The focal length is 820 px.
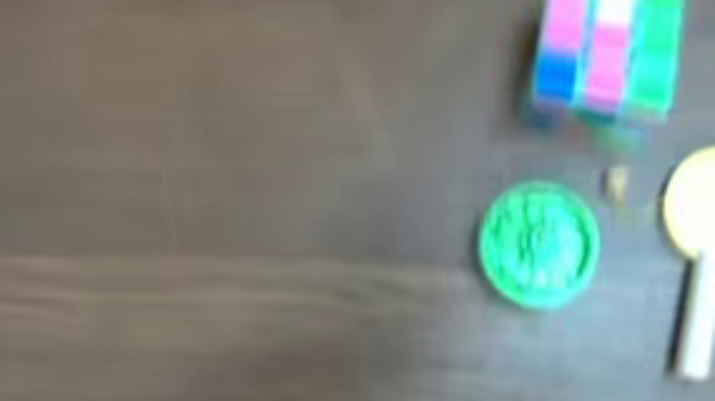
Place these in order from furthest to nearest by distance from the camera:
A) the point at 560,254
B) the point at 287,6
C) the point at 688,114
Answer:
the point at 287,6 → the point at 688,114 → the point at 560,254

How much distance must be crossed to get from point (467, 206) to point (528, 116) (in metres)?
0.051

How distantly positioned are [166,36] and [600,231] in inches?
8.86

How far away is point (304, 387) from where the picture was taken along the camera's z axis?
0.370m

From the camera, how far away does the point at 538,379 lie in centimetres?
35.6

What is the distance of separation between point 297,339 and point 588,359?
131mm

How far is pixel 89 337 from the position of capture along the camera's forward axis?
1.272ft

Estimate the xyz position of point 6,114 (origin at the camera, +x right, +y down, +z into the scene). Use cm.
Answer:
(-16.1, -4.0, 41.2)

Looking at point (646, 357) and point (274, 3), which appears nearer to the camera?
point (646, 357)

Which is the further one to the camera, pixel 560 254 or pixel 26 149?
pixel 26 149

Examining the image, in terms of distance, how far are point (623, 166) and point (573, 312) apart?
7.2 centimetres

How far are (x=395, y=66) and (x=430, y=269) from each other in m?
0.098

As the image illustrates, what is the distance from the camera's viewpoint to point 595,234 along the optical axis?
1.140 feet

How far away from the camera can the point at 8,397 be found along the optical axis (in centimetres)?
38.8

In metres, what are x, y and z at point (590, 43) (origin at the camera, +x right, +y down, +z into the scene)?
(0.095, -0.064, 0.321)

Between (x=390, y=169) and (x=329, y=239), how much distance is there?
43 millimetres

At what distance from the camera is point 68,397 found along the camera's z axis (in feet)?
1.261

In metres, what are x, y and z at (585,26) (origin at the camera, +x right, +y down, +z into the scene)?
(0.093, -0.071, 0.323)

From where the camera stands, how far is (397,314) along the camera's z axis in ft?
1.214

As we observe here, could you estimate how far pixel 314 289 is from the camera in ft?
1.238

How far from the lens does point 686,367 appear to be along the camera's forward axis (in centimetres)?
33.5

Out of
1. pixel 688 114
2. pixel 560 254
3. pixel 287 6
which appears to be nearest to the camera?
pixel 560 254
